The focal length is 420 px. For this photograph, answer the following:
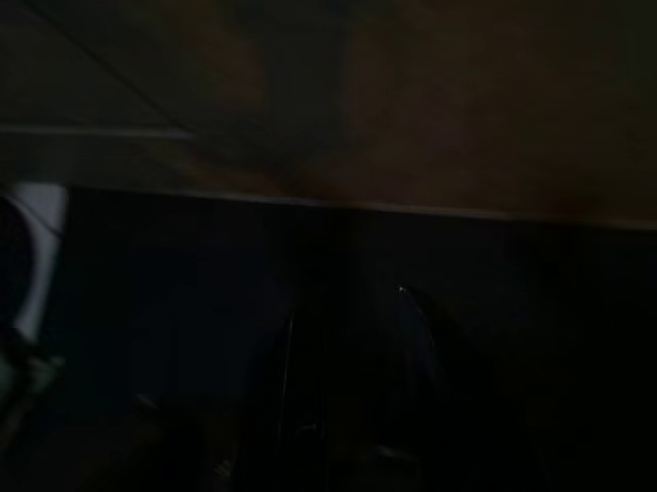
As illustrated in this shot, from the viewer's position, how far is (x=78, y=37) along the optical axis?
295 mm

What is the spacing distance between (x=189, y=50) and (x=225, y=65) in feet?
0.086

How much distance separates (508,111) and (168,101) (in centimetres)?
29.0

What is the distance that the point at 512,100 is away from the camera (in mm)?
308

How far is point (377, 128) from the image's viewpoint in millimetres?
380

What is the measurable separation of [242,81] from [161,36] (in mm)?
65

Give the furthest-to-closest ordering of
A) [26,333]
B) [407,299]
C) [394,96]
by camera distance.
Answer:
1. [26,333]
2. [394,96]
3. [407,299]

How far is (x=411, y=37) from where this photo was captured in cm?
25.5

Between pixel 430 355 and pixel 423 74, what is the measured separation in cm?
25.3

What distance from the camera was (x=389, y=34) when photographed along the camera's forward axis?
0.254 metres

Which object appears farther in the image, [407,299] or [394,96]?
[394,96]

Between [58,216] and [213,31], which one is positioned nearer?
[213,31]

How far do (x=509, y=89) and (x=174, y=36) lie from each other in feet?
0.778

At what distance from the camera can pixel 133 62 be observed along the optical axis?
0.317m

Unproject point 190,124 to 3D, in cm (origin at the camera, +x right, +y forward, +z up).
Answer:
(-14.0, 42.0, 11.6)

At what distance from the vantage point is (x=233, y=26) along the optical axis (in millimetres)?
262

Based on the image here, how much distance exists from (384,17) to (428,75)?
6.5 cm

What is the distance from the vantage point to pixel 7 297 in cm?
71.0

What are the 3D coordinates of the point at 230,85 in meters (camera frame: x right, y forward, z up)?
(-0.079, 0.333, 0.123)

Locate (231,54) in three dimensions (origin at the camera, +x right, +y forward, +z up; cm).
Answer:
(-6.9, 29.3, 13.1)

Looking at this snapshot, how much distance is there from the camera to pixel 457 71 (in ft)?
0.928

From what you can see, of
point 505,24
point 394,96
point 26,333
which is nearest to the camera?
point 505,24
